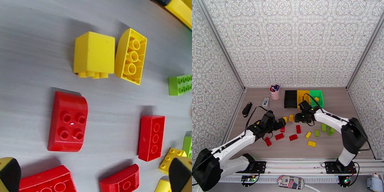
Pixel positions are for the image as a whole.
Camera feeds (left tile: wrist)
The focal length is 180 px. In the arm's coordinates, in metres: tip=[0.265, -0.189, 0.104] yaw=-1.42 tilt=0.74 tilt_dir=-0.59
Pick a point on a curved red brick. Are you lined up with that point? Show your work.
Curved red brick: pixel (119, 182)
Going straight down, the gripper lands at: (41, 138)
Gap right in the image ~ 0.094 m
Gap up in the image ~ -0.069 m
Image right, in the arm's axes = (cos(yaw), sin(yaw)) = (cos(-1.42), sin(-1.42)) = (0.150, -0.989)
Image up, in the arm's axes = (-sin(yaw), cos(yaw)) = (0.989, 0.150)
Move = gap right * image right + gap up * image up = 0.094 * (0.150, -0.989) + (-0.069) * (0.989, 0.150) = (-0.054, -0.103) m
Goal = tip + move = (0.265, -0.189) + (-0.054, -0.103) = (0.211, -0.292) m
Distance to move = sqrt((-0.054)**2 + (-0.103)**2) = 0.116 m
Lined up (within 0.02 m)? 0.116 >= 0.02, so no
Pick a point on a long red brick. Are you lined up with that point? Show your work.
Long red brick: pixel (47, 187)
Going straight down, the gripper lands at: (41, 138)
Gap right in the image ~ -0.002 m
Gap up in the image ~ -0.049 m
Image right, in the arm's axes = (cos(yaw), sin(yaw)) = (cos(-1.42), sin(-1.42)) = (0.150, -0.989)
Image up, in the arm's axes = (-sin(yaw), cos(yaw)) = (0.989, 0.150)
Move = gap right * image right + gap up * image up = -0.002 * (0.150, -0.989) + (-0.049) * (0.989, 0.150) = (-0.049, -0.005) m
Goal = tip + move = (0.265, -0.189) + (-0.049, -0.005) = (0.216, -0.194) m
Distance to move = sqrt((-0.049)**2 + (-0.005)**2) = 0.049 m
Lined up (within 0.02 m)? 0.049 >= 0.02, so no
